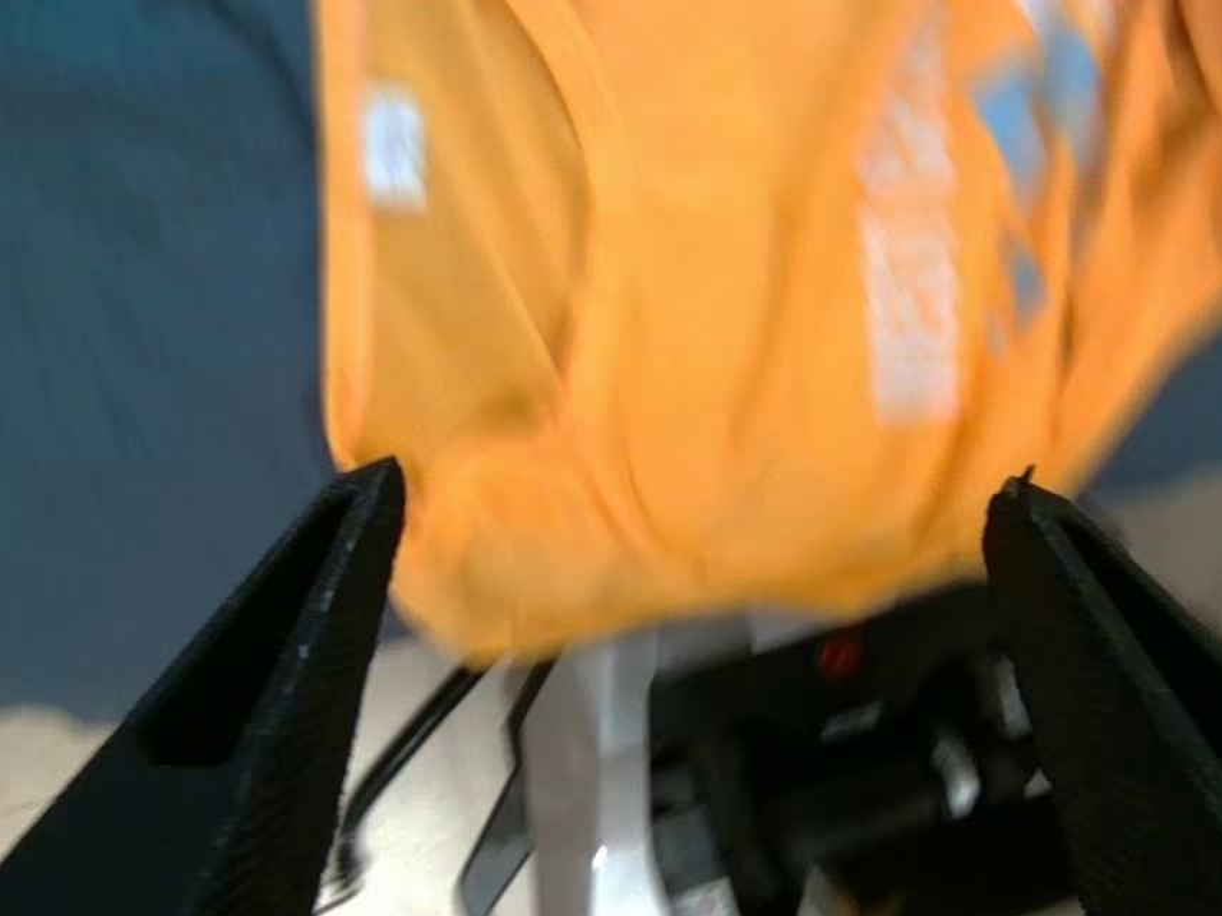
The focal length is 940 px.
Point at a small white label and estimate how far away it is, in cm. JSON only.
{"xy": [392, 112], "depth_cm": 23.7}
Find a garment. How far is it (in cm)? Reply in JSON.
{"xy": [787, 260], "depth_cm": 26.5}
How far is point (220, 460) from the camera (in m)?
0.254
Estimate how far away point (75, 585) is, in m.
0.257
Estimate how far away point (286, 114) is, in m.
0.234
